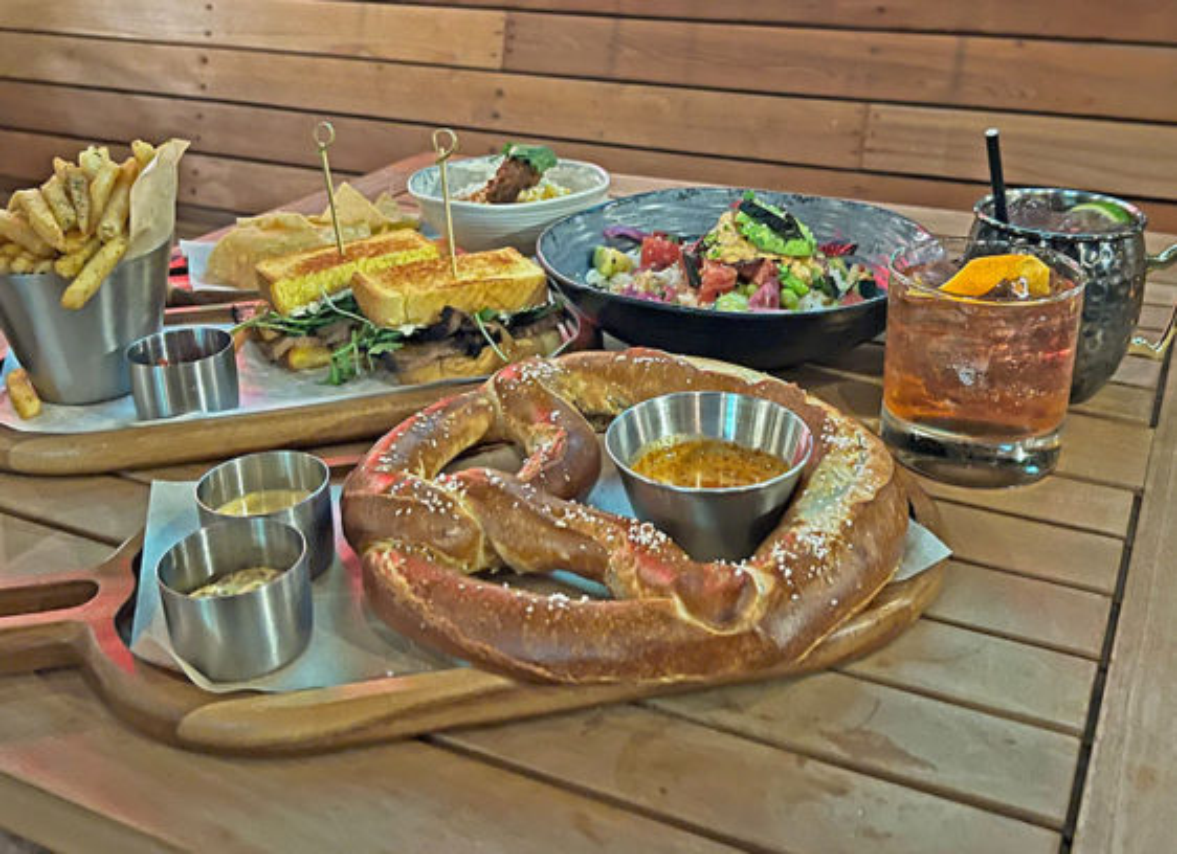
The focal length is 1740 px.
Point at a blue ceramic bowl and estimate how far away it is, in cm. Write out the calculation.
Position in the image: (725, 325)
Edge pixels: (541, 262), (926, 237)
Size in the image = √((926 − 541)² + (262 − 237)²) = 386 px
Real size ≈ 19.7 cm
Distance from the camera = focal length × real size / size in the image = 1740 × 19.7 / 386 = 88.8 cm
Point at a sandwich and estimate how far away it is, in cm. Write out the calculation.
Position in the image: (407, 312)
Edge pixels: (252, 317), (558, 312)
Size in the image = √((558 − 252)² + (317 − 312)²) = 306 px
Real size ≈ 16.4 cm
Distance from the camera = focal length × real size / size in the image = 1740 × 16.4 / 306 = 93.3 cm
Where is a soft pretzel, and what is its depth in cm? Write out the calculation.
Position in the image: (608, 547)
Edge pixels: (344, 518), (901, 551)
Size in the image = √((901 − 344)² + (551 − 518)²) = 558 px
Real size ≈ 22.5 cm
Distance from the camera = focal length × real size / size in the image = 1740 × 22.5 / 558 = 70.2 cm
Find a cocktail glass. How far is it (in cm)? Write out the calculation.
Position in the image: (979, 361)
Edge pixels: (968, 484), (989, 243)
Size in the image = √((989 − 968)² + (484 − 243)²) = 242 px
Real size ≈ 11.0 cm
Distance from the camera = focal length × real size / size in the image = 1740 × 11.0 / 242 = 79.1 cm
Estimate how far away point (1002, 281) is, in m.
0.79
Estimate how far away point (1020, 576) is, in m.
0.74
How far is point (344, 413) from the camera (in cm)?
85.9
